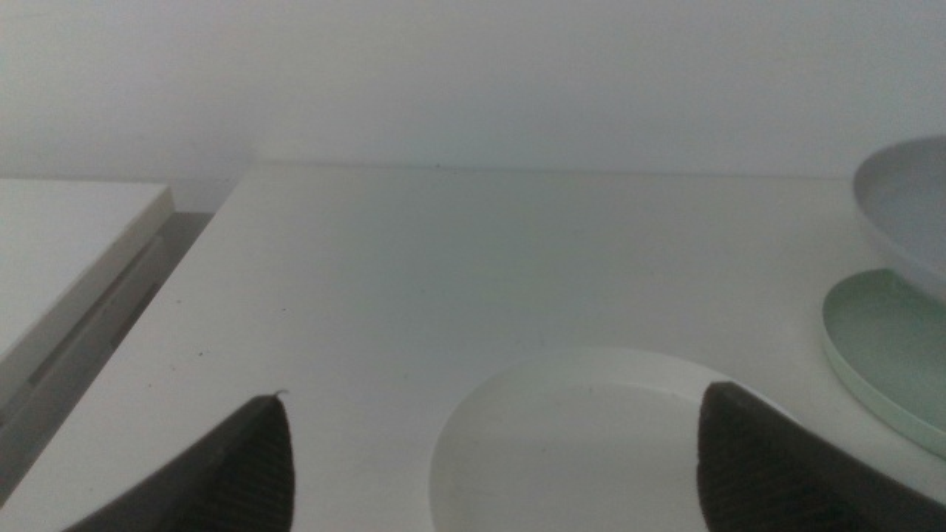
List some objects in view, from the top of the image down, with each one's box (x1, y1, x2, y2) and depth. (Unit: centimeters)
1. light gray bowl: [854, 136, 946, 303]; 40.7 cm
2. green plate: [823, 269, 946, 458]; 40.8 cm
3. white round plate: [430, 349, 730, 532]; 33.5 cm

